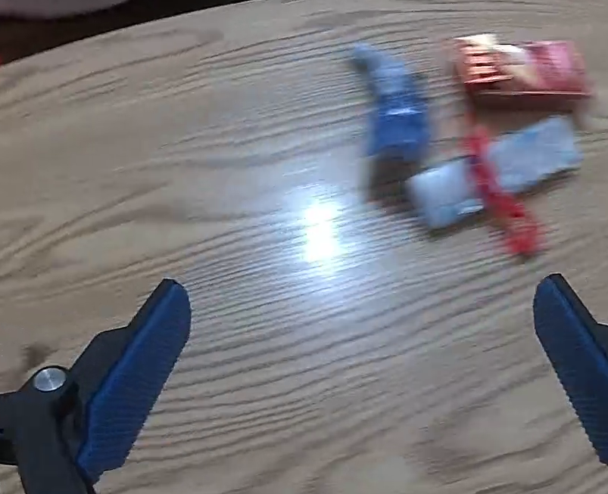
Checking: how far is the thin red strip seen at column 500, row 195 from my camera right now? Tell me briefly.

Maybe 235 millimeters.

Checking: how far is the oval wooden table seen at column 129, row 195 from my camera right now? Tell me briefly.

Maybe 267 millimeters.

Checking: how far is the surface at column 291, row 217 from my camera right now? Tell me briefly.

Maybe 255 millimeters.

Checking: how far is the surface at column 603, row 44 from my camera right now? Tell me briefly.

Maybe 329 millimeters.

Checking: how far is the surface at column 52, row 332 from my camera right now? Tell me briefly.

Maybe 223 millimeters.

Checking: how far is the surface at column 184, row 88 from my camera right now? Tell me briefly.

Maybe 313 millimeters.

